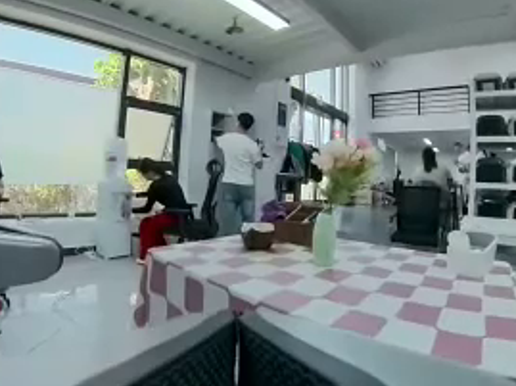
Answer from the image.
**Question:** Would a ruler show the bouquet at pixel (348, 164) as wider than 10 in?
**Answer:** No.

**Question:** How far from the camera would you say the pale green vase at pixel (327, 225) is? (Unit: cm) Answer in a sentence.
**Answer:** Relative to the camera, the pale green vase at pixel (327, 225) sits at a depth of 65.1 cm.

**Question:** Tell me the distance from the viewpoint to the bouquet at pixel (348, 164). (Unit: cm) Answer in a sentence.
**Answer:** The estimated depth of the bouquet at pixel (348, 164) from the camera is 64.8 cm.

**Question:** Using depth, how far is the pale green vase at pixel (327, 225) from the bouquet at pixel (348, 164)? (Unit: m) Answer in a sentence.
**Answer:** Between the pale green vase at pixel (327, 225) and the bouquet at pixel (348, 164), the distance is 0.151 m.

